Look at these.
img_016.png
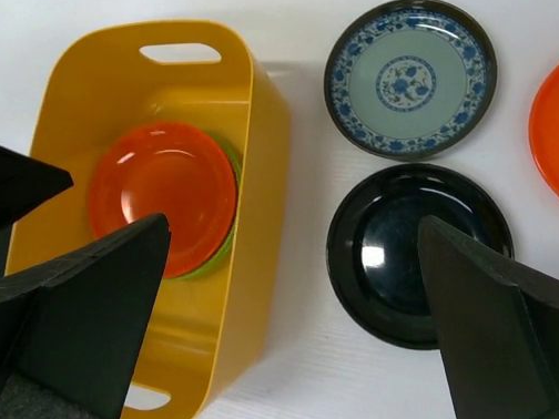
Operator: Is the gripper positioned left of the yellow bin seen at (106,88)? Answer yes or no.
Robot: No.
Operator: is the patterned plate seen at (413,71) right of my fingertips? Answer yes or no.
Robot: Yes.
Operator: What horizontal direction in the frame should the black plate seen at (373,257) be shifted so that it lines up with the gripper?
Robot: Left.
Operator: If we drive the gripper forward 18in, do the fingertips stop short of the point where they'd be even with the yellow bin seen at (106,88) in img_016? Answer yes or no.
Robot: No.
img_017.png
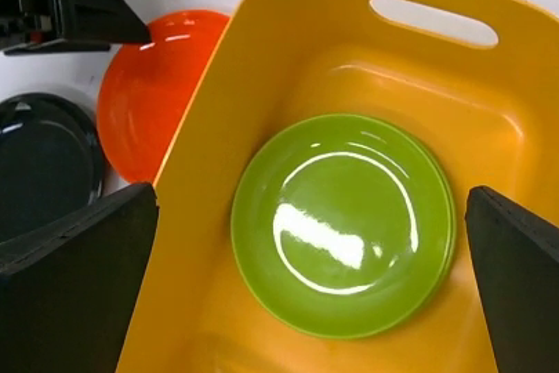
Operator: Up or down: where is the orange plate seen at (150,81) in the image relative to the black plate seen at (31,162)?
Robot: Up.
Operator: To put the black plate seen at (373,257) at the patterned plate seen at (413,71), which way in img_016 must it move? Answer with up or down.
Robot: Up.
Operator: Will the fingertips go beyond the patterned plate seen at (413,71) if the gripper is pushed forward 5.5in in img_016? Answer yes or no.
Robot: No.
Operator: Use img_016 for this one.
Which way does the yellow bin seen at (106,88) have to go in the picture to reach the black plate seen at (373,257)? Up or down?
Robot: Down.
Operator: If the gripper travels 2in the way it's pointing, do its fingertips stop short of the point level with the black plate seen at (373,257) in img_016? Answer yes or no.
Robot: Yes.
